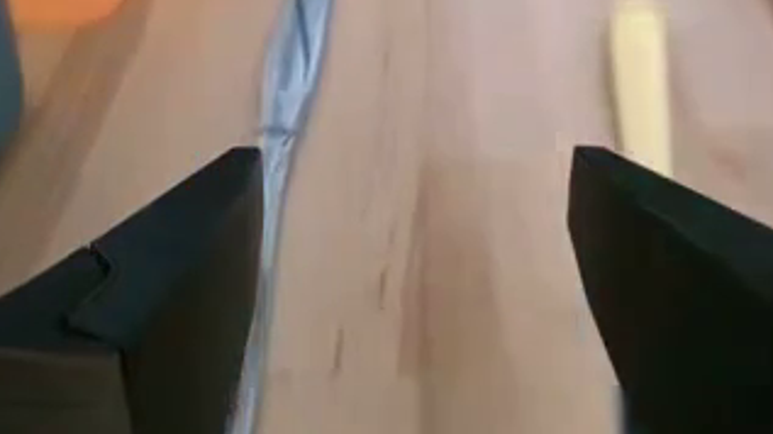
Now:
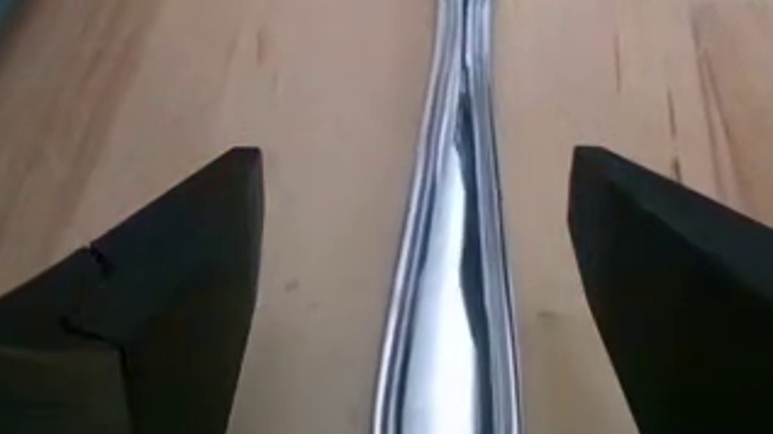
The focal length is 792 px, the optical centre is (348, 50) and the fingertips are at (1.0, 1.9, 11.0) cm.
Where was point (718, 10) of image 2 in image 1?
[440, 165]
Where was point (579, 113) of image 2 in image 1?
[331, 244]
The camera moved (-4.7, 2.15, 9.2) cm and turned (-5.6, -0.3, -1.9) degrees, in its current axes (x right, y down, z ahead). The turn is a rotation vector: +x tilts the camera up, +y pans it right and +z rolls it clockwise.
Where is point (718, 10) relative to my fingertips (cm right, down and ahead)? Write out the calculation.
In image 1: (440, 165)
Lens distortion: small
Without the rotation = (440, 165) rotated by (5.6, 0.3, 1.9) degrees = (441, 90)
Disparity in x = 441 - 718 = -277 px
Pixels from centre = 441 - 348 = 93 px
Depth = (focal length * move right - pixels from centre * move ahead) / disparity = (792 * (-4.7) - 93 * 9.2) / (-277) = (-3722.4 - 855.6) / (-277) = -4578 / (-277) = 16.5 cm
Right of the camera = (x - centre x) * depth / focal length = (718 - 348) * 16.5 / 792 = 7.7 cm
Down from the camera = (y - centre y) * depth / focal length = (10 - 50) * 16.5 / 792 = -0.8 cm
Offset = (right, down, depth) - fingertips = (7.7, -0.8, 16.5) - (1.0, 1.9, 11.0) = (6.7, -2.7, 5.5) cm
Between the fingers? no
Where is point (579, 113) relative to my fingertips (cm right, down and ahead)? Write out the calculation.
In image 1: (331, 244)
Lens distortion: small
Without the rotation = (331, 244) rotated by (5.6, 0.3, 1.9) degrees = (330, 163)
Disparity in x = 330 - 579 = -249 px
Pixels from centre = 330 - 348 = -18 px
Depth = (focal length * move right - pixels from centre * move ahead) / disparity = (792 * (-4.7) - (-18) * 9.2) / (-249) = (-3722.4 - (-165.6)) / (-249) = -3556.8 / (-249) = 14.3 cm
Right of the camera = (x - centre x) * depth / focal length = (579 - 348) * 14.3 / 792 = 4.2 cm
Down from the camera = (y - centre y) * depth / focal length = (113 - 50) * 14.3 / 792 = 1.1 cm
Offset = (right, down, depth) - fingertips = (4.2, 1.1, 14.3) - (1.0, 1.9, 11.0) = (3.2, -0.8, 3.3) cm
Between the fingers? no
